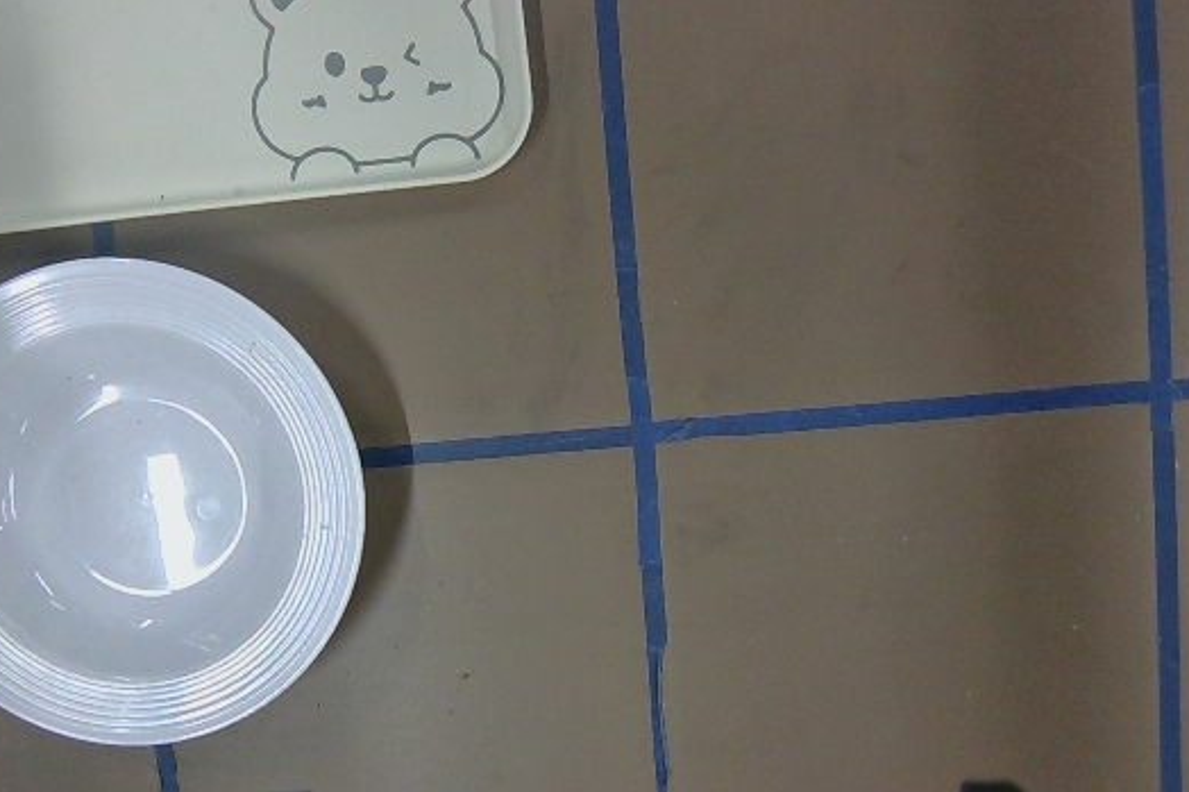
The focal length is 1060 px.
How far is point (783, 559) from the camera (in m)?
0.50
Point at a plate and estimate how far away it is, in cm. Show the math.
Position in the image: (125, 489)
Edge pixels: (123, 259), (123, 743)
Apparent size = 743 - 259 = 484 px
True size ~ 22.3 cm
Depth = focal length * true size / apparent size = 1060 * 22.3 / 484 = 48.8 cm
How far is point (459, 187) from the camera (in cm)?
48.8
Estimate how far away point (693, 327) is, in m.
0.49
